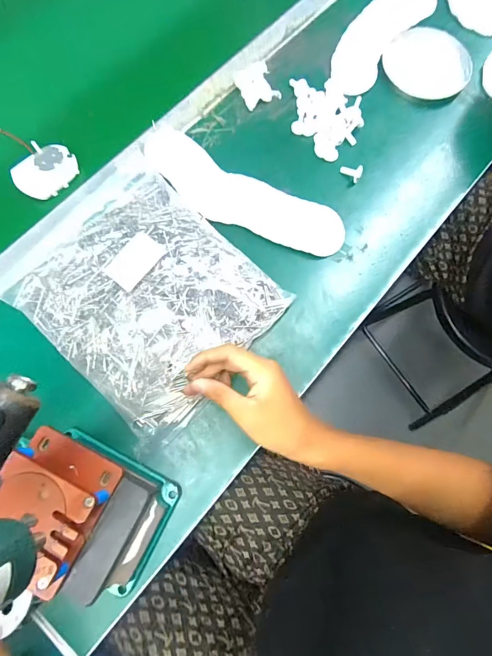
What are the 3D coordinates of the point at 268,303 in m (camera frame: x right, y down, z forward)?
(0.026, -0.028, 0.425)

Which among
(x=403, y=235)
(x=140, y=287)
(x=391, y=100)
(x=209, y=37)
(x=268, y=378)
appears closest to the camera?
(x=268, y=378)

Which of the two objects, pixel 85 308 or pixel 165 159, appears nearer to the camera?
pixel 85 308

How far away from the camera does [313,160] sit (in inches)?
19.87

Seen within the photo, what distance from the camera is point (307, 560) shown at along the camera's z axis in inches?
19.67

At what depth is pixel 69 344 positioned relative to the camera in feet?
1.33

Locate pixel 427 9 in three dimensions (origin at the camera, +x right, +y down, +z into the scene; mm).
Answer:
(273, -481, 559)

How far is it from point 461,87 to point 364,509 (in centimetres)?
61.4

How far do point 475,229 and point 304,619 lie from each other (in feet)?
2.24

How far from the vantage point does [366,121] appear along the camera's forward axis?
516 millimetres

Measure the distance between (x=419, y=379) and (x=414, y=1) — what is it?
0.97 metres

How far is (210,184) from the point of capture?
0.48 metres

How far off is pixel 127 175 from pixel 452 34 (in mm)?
538

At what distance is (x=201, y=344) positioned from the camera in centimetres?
41.2

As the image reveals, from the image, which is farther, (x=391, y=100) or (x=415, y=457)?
(x=391, y=100)

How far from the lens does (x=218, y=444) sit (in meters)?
0.41

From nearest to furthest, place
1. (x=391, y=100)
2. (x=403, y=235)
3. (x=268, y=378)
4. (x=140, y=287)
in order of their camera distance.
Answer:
(x=268, y=378) < (x=140, y=287) < (x=403, y=235) < (x=391, y=100)

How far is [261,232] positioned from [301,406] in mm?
227

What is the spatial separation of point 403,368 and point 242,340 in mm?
977

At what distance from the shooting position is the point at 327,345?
0.43 meters

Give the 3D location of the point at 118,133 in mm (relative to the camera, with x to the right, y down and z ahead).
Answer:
(-213, -323, 616)

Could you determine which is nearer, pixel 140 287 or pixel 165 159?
pixel 140 287

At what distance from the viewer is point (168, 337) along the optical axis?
410 millimetres
